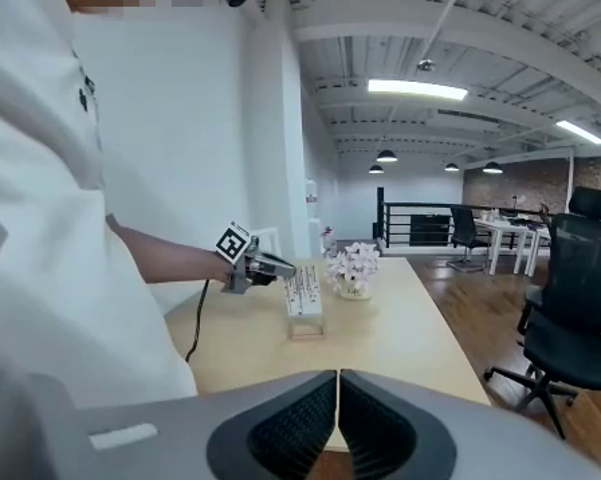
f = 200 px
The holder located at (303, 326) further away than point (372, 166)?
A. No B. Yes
A
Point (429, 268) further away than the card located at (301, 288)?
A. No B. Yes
B
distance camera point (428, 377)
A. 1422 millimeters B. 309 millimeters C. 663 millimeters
B
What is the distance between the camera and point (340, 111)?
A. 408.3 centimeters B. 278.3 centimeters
A
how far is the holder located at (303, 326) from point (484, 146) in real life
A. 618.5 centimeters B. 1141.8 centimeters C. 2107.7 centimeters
A
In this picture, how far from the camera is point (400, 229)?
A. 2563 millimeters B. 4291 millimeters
B
